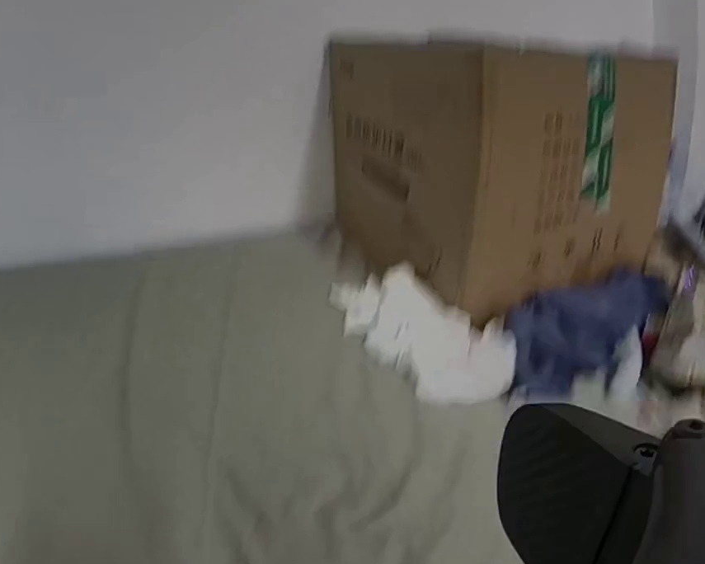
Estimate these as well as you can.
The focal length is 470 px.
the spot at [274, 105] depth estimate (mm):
1095
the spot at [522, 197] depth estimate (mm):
706
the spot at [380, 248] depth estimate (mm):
1052
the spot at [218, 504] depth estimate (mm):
516
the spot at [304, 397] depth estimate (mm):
691
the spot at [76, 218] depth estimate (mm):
1024
